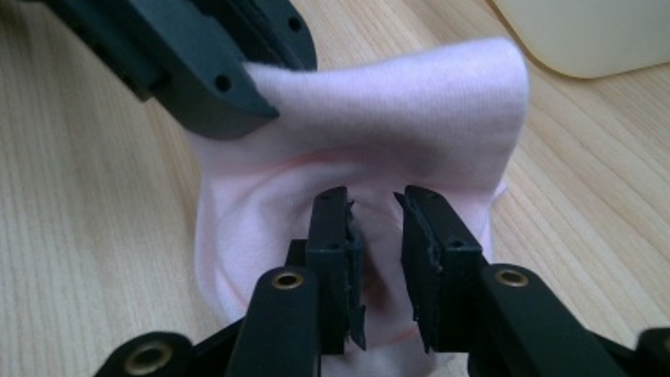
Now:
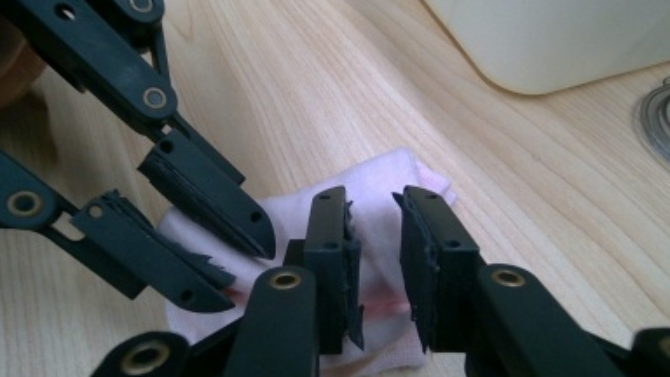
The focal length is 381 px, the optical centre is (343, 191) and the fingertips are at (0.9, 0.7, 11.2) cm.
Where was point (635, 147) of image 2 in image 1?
out of view
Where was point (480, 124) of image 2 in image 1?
[526, 107]
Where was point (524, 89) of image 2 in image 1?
[572, 72]
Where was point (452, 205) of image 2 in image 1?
[497, 192]
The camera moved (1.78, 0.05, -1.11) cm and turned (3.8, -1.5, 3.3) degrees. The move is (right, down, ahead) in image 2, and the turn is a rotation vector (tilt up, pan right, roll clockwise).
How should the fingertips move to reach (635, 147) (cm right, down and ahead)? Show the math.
Match in image 1: out of view, so can't triangulate
Estimated depth: about 17.0 cm
Right of the camera: about 13.2 cm
Down from the camera: about -2.0 cm
From the fingertips = (right, down, depth) - fingertips = (13.2, -2.0, 17.0) - (0.9, 0.7, 11.2) = (12.3, -2.7, 5.8) cm
Would closing now pinch that exact spot? no
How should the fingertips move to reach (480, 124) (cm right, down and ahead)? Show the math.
Match in image 1: (526, 107)
Lens distortion: small
With the camera's turn undone = (526, 107) rotated by (-3.8, 1.5, -3.3) degrees = (531, 122)
Shift in x = 531 - 480 = 51 px
Pixels from centre = 531 - 343 = 188 px
Depth = (focal length * move right - pixels from centre * move ahead) / shift = (381 * 1.78 - 188 * (-1.11)) / 51 = (678.18 - (-208.68)) / 51 = 886.86 / 51 = 17.4 cm
Right of the camera = (x - centre x) * depth / focal length = (480 - 343) * 17.4 / 381 = 6.3 cm
Down from the camera = (y - centre y) * depth / focal length = (124 - 191) * 17.4 / 381 = -3.1 cm
From the fingertips = (right, down, depth) - fingertips = (6.3, -3.1, 17.4) - (0.9, 0.7, 11.2) = (5.4, -3.8, 6.2) cm
Would closing now pinch that exact spot? no
